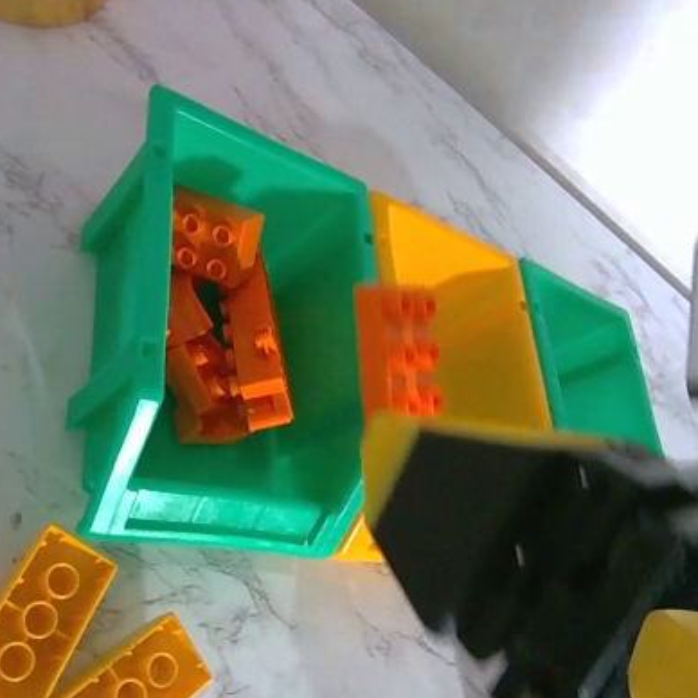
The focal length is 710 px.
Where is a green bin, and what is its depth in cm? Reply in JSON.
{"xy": [232, 506], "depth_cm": 28.7}
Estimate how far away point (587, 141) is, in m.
0.66
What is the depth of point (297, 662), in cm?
33.2
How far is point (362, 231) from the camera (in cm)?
33.9
